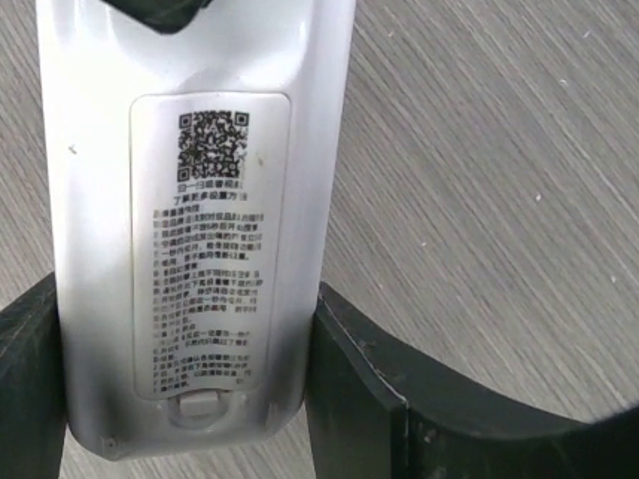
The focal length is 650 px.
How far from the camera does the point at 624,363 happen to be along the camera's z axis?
289 millimetres

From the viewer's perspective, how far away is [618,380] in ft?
0.943

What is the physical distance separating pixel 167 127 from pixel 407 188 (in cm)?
20.4

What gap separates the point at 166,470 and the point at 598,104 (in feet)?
0.801

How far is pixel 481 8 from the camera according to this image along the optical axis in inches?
12.06

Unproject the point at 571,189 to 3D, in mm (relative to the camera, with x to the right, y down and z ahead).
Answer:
(105, -22, 298)

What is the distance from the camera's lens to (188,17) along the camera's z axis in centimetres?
7.3

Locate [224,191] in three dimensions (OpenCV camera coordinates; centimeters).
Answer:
(-1.6, -0.8, 10.3)

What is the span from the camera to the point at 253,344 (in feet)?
0.385

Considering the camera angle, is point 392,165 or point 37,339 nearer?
point 37,339

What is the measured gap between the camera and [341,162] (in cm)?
29.0

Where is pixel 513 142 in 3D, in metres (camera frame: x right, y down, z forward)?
(0.082, -0.043, 0.298)

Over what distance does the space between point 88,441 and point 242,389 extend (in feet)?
0.105

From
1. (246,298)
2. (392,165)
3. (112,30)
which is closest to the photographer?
(112,30)

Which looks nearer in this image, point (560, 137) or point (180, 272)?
point (180, 272)

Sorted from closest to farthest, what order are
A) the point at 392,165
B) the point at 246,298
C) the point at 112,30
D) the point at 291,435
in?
the point at 112,30
the point at 246,298
the point at 291,435
the point at 392,165

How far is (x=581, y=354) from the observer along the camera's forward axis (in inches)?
11.32

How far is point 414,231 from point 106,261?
20.0cm

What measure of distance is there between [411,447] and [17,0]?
0.973 feet

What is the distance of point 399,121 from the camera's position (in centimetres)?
29.5

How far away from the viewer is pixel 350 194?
0.288m

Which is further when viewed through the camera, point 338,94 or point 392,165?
point 392,165

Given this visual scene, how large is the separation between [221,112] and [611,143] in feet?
0.815
